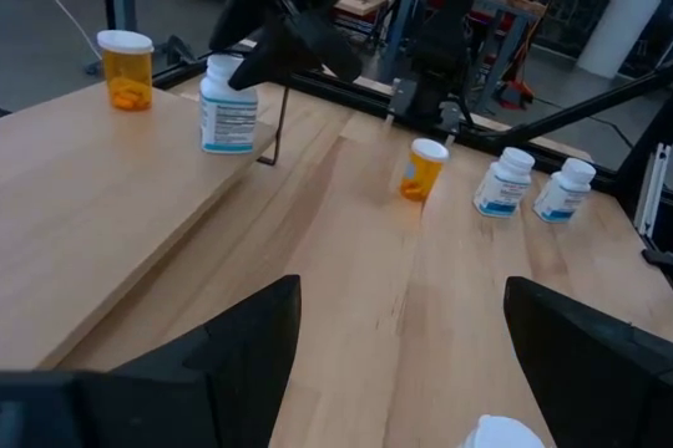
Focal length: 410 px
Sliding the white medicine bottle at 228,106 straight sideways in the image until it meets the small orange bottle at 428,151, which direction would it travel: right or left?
right
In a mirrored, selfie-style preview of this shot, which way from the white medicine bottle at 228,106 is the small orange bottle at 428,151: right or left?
left
